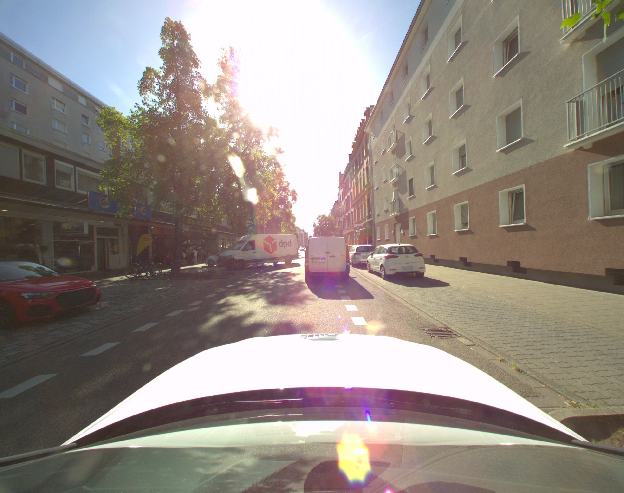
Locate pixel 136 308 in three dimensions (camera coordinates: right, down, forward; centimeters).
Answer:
(-498, 173, 648)

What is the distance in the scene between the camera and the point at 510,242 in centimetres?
844

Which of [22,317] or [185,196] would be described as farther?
[185,196]

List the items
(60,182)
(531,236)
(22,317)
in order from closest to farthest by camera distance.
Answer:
(22,317) → (531,236) → (60,182)

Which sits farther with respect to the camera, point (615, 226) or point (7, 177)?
point (7, 177)

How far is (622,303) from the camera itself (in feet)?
15.8

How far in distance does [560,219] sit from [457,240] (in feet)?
16.1

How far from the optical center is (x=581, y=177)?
20.2 feet

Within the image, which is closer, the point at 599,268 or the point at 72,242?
the point at 599,268

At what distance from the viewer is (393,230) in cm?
2072

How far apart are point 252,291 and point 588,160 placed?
10.1 meters

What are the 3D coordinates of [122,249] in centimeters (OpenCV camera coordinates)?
(-1432, 28, 1721)

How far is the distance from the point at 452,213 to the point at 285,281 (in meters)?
9.09

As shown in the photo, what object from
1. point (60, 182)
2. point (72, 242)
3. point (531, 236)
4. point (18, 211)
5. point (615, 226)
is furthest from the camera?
point (72, 242)

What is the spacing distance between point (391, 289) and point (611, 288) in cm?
519

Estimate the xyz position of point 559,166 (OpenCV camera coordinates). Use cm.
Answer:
(699, -223, 672)

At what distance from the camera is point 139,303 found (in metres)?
7.12

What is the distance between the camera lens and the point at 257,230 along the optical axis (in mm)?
35337

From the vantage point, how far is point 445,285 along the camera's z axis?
7983mm

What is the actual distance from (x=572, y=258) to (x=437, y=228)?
23.3ft

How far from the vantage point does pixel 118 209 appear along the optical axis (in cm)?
1416

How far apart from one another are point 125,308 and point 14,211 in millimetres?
10247

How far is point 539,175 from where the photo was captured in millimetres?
7286
